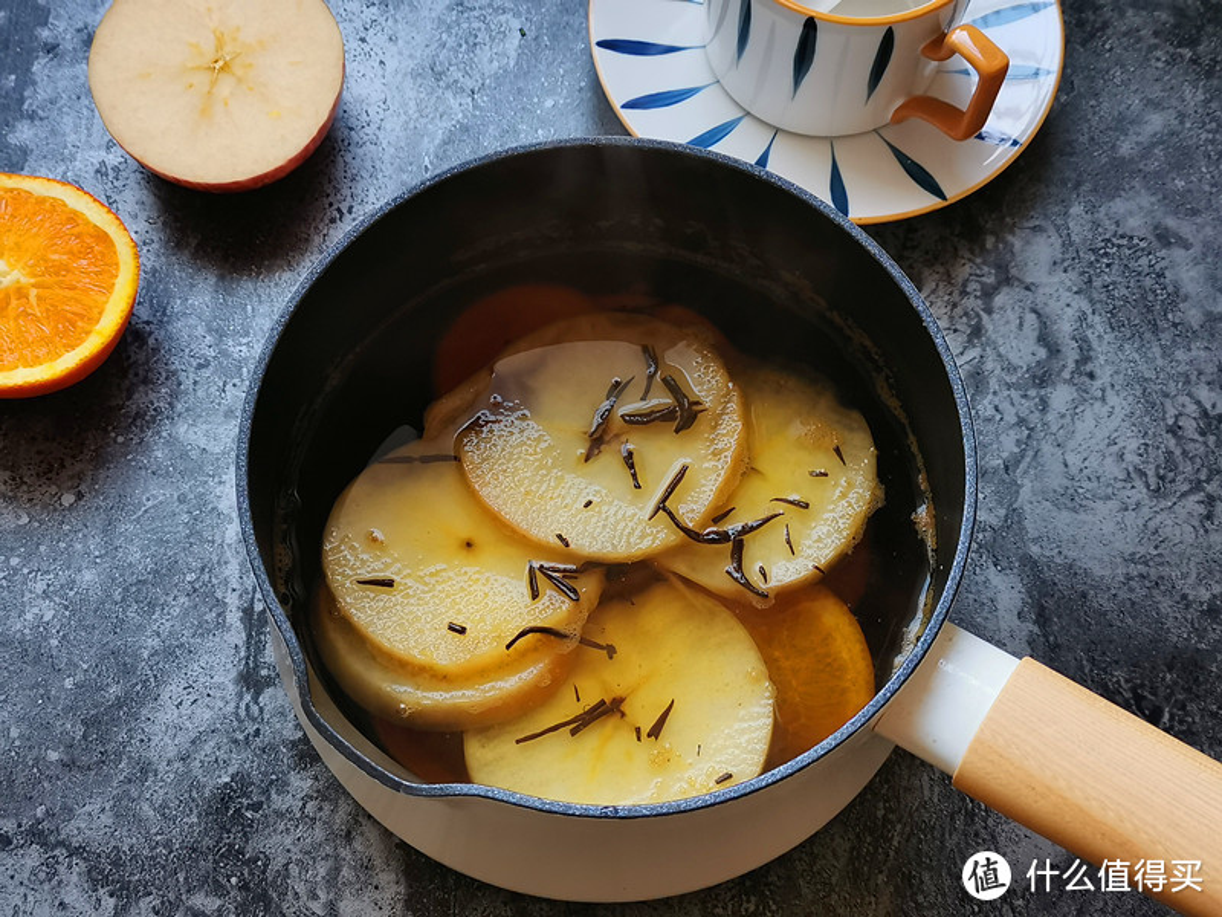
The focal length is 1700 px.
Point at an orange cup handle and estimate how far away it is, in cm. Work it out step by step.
Pixel: (982, 95)
Edges: (937, 127), (987, 37)
Span in pixels = √((987 - 937)² + (127 - 37)²) = 103 px
True span ≈ 3.1 cm
Depth = focal length × true span / span in pixels = 1700 × 3.1 / 103 = 51.2 cm
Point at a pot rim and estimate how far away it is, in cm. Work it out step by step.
Pixel: (523, 797)
Edges: (248, 546), (975, 473)
Span in pixels = √((975 - 248)² + (546 - 473)²) = 731 px
True span ≈ 17.4 cm
Depth = focal length × true span / span in pixels = 1700 × 17.4 / 731 = 40.5 cm
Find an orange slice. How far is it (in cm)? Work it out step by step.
Pixel: (811, 667)
Edges: (808, 589), (813, 746)
Span in pixels = √((813 - 808)² + (746 - 589)²) = 157 px
True span ≈ 4.4 cm
Depth = focal length × true span / span in pixels = 1700 × 4.4 / 157 = 47.6 cm
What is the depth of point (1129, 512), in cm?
52.6
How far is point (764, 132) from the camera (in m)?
0.55
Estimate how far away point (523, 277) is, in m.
0.51
